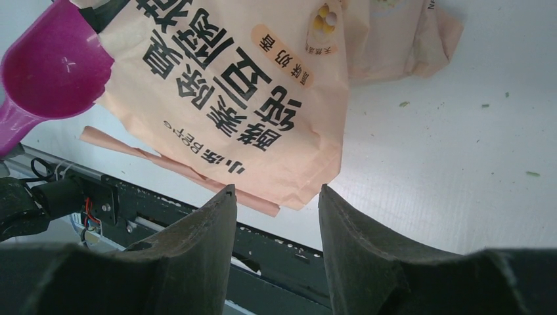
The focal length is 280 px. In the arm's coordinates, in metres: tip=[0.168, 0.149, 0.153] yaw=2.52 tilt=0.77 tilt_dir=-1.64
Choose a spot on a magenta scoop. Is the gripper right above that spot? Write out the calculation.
Magenta scoop: pixel (56, 62)
Going straight down, the gripper lands at: (309, 167)
Offset right in the image ≈ -0.176 m
Offset up in the image ≈ 0.069 m
Image right, in the arm's axes = (cos(yaw), sin(yaw)) = (cos(2.52), sin(2.52)) = (-0.813, 0.582)
Image up, in the arm's axes = (-sin(yaw), cos(yaw)) = (-0.582, -0.813)
Move = offset right × image right + offset up × image up = -0.176 × (-0.813, 0.582) + 0.069 × (-0.582, -0.813) = (0.103, -0.159) m
Goal = tip + move = (0.168, 0.149) + (0.103, -0.159) = (0.271, -0.010) m
Length of the move = √(0.103² + (-0.159)²) = 0.189 m
Lined up (within 0.02 m)? 0.189 ≥ 0.02, so no
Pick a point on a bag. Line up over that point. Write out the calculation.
Bag: pixel (226, 86)
Going straight down, the gripper lands at: (309, 167)
Offset right in the image ≈ -0.042 m
Offset up in the image ≈ 0.052 m
Image right, in the arm's axes = (cos(yaw), sin(yaw)) = (cos(2.52), sin(2.52)) = (-0.813, 0.582)
Image up, in the arm's axes = (-sin(yaw), cos(yaw)) = (-0.582, -0.813)
Move = offset right × image right + offset up × image up = -0.042 × (-0.813, 0.582) + 0.052 × (-0.582, -0.813) = (0.004, -0.067) m
Goal = tip + move = (0.168, 0.149) + (0.004, -0.067) = (0.172, 0.082) m
Length of the move = √(0.004² + (-0.067)²) = 0.067 m
Lined up before moving (within 0.02 m)? 0.067 ≥ 0.02, so no
